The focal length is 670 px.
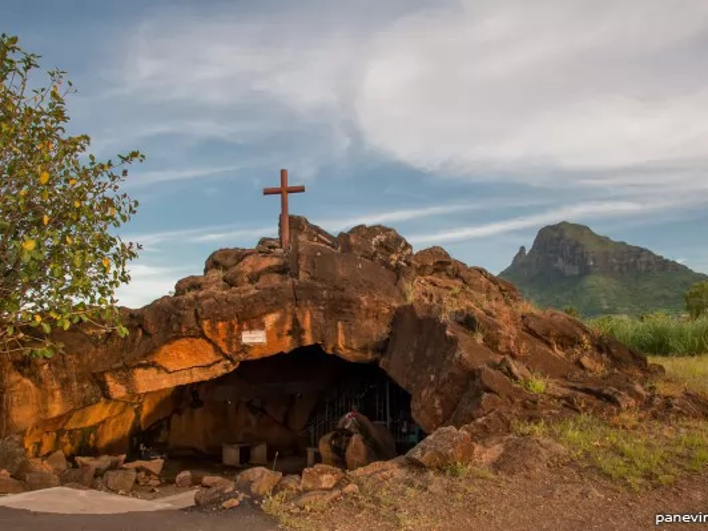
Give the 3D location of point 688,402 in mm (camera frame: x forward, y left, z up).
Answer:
(10272, -5089, -2085)

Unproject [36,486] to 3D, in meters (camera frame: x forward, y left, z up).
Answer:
(10.72, 5.10, -3.55)

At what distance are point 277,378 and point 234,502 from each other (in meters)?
11.2

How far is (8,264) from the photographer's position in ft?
37.8

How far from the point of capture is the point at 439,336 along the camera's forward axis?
1149cm

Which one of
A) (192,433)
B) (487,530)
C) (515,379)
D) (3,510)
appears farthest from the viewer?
(192,433)

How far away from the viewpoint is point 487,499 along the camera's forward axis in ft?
24.6

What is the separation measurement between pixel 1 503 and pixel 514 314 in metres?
9.01

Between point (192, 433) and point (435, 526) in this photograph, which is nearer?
point (435, 526)

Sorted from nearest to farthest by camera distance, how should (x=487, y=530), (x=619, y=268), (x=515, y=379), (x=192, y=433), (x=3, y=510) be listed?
(x=487, y=530)
(x=3, y=510)
(x=515, y=379)
(x=192, y=433)
(x=619, y=268)

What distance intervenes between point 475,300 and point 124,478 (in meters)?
7.71

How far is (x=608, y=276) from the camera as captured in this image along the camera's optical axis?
252 feet

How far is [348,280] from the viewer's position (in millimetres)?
13328

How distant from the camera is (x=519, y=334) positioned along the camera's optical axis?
12.0 meters

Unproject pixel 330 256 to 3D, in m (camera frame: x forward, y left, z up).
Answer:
(13.63, 0.47, 0.19)

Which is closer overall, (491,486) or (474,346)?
(491,486)

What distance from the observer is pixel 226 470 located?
16.1m

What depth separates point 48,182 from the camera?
39.0ft

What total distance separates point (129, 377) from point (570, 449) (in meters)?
8.74

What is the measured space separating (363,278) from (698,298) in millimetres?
36101

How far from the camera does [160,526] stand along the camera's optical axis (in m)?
7.34

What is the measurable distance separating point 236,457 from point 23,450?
20.9ft

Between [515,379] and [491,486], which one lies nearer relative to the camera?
[491,486]
